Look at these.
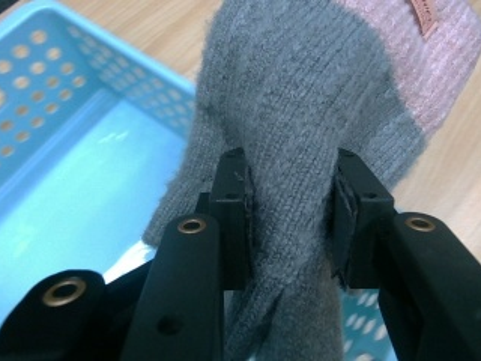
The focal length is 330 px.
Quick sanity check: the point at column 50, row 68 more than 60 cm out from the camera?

no

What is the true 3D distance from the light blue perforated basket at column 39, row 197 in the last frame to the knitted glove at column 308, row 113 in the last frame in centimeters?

About 25.1 cm.

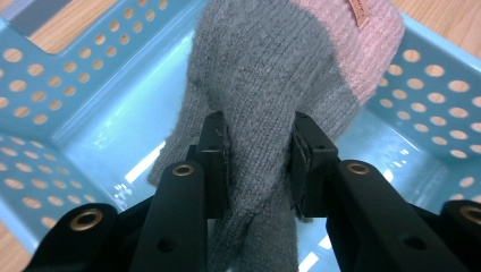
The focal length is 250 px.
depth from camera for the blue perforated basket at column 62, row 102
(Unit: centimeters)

19.6 cm, roughly.

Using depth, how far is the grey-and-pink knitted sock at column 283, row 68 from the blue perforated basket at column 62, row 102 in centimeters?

Approximately 18.9 cm.

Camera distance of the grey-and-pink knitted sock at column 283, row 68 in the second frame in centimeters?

It's about 9.5 cm away.

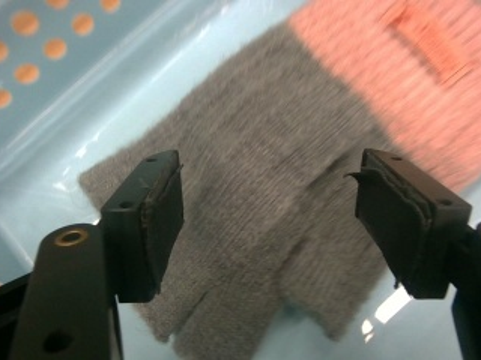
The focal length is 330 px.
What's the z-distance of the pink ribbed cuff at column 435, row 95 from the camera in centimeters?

13.4 cm.

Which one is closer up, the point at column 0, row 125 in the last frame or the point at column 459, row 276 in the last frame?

The closer one is the point at column 459, row 276 in the last frame.

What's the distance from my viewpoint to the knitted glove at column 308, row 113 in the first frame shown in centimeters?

It's about 9.3 cm away.

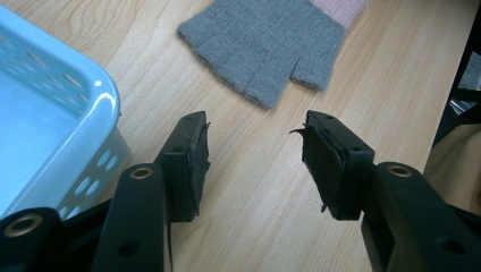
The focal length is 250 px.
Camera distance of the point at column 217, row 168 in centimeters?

Roughly 16.1 cm from the viewpoint.

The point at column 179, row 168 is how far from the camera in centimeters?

Maybe 7.8 cm.

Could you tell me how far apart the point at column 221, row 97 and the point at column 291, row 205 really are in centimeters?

That's roughly 8.9 cm.

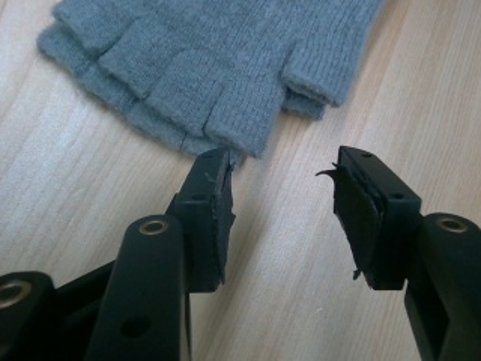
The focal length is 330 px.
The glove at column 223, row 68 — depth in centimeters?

Roughly 14.3 cm from the viewpoint.

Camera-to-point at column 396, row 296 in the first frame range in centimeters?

That's 6.7 cm.

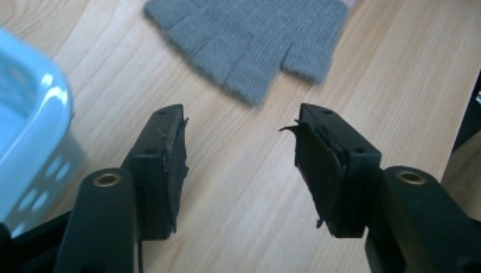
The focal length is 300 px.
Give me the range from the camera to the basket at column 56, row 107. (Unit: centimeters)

It's 7.7 cm away.

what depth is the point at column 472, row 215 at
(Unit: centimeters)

22.8 cm or so.

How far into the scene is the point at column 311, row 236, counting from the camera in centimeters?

It's about 17.2 cm away.

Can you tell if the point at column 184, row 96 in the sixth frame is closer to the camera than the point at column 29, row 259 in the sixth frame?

no

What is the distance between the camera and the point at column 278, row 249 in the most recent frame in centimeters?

It's about 16.5 cm away.

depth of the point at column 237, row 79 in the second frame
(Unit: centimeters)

9.7 cm, roughly.

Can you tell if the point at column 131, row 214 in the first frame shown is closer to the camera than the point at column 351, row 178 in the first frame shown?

no

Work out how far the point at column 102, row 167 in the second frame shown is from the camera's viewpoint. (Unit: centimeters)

19.9 cm, roughly.

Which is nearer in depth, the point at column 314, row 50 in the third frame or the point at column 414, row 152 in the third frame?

The point at column 414, row 152 in the third frame, by the look of it.

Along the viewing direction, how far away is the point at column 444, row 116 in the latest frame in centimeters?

Depth: 22.8 cm.

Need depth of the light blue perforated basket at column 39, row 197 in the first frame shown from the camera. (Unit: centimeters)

Looks like 26.8 cm.

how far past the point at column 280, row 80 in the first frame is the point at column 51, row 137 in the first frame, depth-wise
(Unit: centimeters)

The point at column 51, row 137 in the first frame is 18.6 cm farther back.

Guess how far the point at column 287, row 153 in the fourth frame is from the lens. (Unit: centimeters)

Maybe 17.5 cm.

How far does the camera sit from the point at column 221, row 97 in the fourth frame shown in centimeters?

The camera is 17.7 cm from the point at column 221, row 97 in the fourth frame shown.

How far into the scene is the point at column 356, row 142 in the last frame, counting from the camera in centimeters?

The point at column 356, row 142 in the last frame sits about 8.2 cm away.

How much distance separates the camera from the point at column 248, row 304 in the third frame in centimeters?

Roughly 11.2 cm from the viewpoint.

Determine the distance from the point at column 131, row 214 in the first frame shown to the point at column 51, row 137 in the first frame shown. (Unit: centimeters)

Close to 10.0 cm.

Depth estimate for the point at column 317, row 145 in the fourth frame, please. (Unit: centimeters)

It's 9.3 cm away.

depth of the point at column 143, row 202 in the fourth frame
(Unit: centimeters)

The depth is 6.2 cm.

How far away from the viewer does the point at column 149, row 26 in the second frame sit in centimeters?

Close to 21.8 cm.

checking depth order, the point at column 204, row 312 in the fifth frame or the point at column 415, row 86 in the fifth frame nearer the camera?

The point at column 204, row 312 in the fifth frame is closer.

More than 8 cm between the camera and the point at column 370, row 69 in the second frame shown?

yes

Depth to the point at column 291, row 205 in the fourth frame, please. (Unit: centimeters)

Its depth is about 16.4 cm.

